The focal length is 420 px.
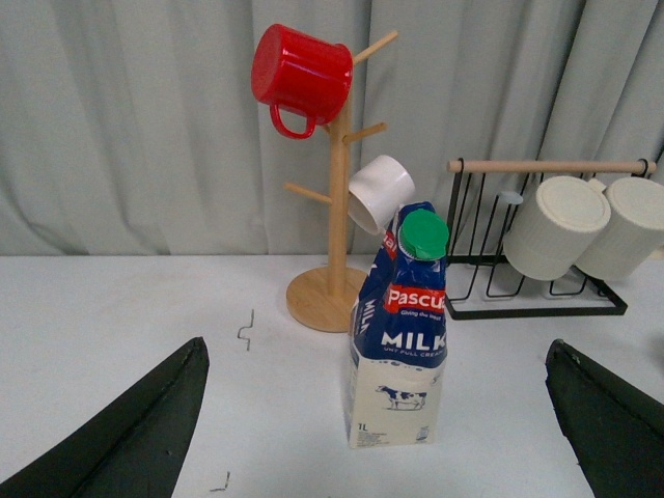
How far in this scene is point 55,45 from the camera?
0.43 meters

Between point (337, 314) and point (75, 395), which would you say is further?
point (337, 314)

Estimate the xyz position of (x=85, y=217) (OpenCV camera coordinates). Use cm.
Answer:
(-33.6, -5.2, 55.9)

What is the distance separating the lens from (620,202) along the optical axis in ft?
1.41

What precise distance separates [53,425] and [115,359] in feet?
0.28

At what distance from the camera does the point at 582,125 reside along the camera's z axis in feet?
1.69

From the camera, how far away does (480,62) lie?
471 millimetres

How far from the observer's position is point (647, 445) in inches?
2.83

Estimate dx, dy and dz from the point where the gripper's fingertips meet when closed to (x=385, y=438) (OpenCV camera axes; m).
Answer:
(0.036, 0.132, 0.245)

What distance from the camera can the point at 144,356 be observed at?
0.45 meters

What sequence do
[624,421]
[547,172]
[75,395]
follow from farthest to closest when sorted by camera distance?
1. [547,172]
2. [75,395]
3. [624,421]

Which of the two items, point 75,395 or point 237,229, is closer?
point 75,395

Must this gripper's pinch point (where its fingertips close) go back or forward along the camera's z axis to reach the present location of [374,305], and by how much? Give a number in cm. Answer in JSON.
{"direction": "forward", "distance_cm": 20.8}

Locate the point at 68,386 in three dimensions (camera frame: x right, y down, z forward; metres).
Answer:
(-0.262, 0.130, 0.408)

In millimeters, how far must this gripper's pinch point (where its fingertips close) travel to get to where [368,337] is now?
191

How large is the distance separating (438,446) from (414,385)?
3.79 inches

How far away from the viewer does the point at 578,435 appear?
0.290 feet

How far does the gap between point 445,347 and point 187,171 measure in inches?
15.21

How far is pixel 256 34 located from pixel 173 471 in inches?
17.49

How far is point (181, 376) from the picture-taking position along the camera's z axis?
84 millimetres

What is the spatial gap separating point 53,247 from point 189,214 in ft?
0.72

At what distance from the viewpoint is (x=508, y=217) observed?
19.25 inches

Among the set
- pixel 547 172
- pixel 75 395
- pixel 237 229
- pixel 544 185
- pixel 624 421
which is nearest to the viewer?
pixel 624 421

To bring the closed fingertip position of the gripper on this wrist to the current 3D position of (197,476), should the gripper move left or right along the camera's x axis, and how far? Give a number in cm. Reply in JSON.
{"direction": "left", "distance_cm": 11.7}

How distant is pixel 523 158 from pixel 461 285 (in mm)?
188

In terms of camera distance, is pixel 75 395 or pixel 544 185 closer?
pixel 75 395

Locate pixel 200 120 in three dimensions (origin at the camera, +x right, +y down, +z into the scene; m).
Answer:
(-0.154, -0.157, 0.483)
